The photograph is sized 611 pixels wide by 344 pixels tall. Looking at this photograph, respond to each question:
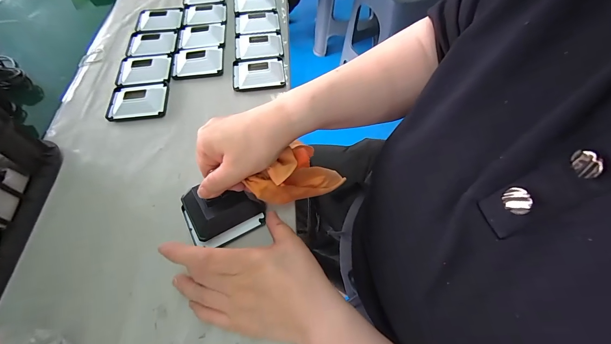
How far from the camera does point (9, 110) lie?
41.2 centimetres

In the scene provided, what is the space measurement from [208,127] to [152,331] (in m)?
0.196

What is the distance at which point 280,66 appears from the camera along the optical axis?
465mm

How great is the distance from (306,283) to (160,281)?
0.157 meters

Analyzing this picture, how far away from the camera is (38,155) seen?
353 mm

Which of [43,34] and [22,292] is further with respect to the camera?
[43,34]

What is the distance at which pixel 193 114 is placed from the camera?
41.8 cm

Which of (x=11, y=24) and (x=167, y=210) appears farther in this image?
(x=11, y=24)

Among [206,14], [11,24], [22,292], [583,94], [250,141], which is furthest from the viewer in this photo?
[11,24]

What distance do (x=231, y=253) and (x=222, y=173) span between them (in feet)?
0.232

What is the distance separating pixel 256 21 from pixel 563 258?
0.527 metres

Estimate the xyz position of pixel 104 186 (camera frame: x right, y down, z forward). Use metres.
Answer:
(-0.243, 0.017, 0.349)

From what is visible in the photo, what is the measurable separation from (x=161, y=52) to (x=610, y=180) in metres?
0.552

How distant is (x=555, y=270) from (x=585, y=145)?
6.3cm

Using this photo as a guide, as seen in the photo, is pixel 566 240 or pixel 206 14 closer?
pixel 566 240

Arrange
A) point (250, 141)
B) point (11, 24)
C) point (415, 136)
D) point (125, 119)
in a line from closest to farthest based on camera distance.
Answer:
1. point (415, 136)
2. point (250, 141)
3. point (125, 119)
4. point (11, 24)

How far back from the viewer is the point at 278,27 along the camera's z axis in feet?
1.699

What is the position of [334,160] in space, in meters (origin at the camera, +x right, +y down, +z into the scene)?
(0.051, -0.021, 0.510)

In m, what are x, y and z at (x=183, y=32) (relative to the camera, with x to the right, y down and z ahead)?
(-0.216, -0.245, 0.509)

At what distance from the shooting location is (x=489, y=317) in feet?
0.562

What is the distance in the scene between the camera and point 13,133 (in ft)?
1.065

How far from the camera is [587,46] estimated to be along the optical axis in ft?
0.465

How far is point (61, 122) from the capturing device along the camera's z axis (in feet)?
1.324
